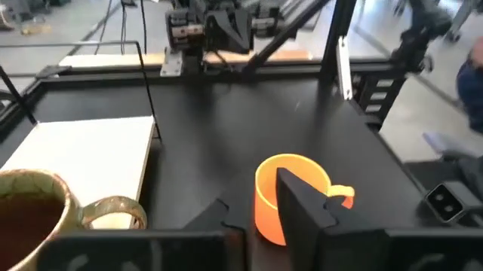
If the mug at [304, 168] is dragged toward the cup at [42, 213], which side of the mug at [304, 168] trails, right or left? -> right
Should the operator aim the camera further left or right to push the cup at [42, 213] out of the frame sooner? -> right
